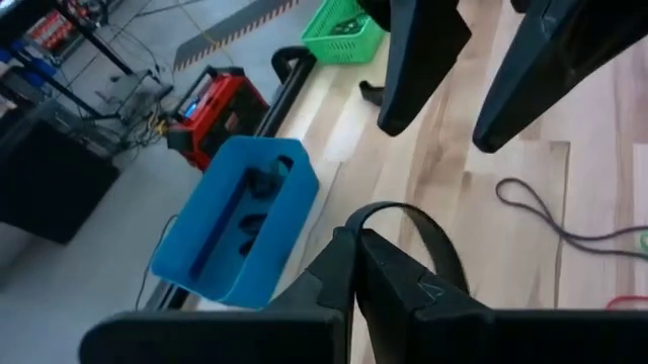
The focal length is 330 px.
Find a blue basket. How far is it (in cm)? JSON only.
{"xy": [238, 228], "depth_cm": 41.4}
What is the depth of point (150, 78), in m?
3.056
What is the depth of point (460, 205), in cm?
31.5
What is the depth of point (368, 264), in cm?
8.7
